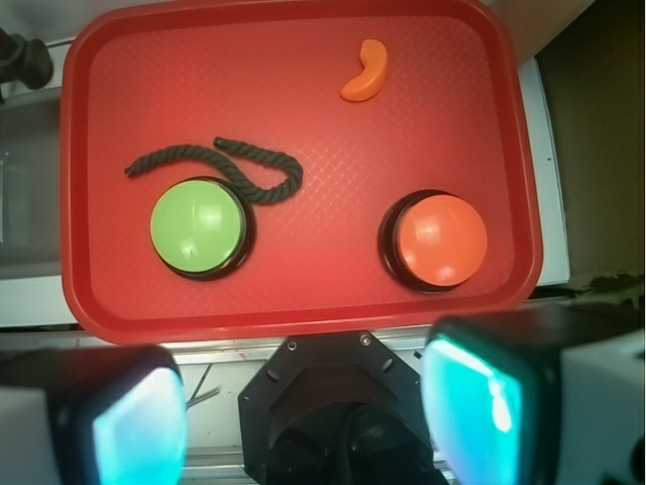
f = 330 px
Does the pale green domed button at 199,227 fit in 3.2cm of space side to side? Return JSON.
Answer: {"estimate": false}
What's the distance to the orange-topped button at 438,240 from the camera position in cm? Return JSON.
Answer: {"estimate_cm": 25.4}
For the log: distance between the pale green domed button at 199,227 and the red tray at 303,292 in cm? Return JSON.
Answer: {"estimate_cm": 10.0}
distance from camera to the red tray at 303,292 in cm? Return JSON.
Answer: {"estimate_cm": 28.5}
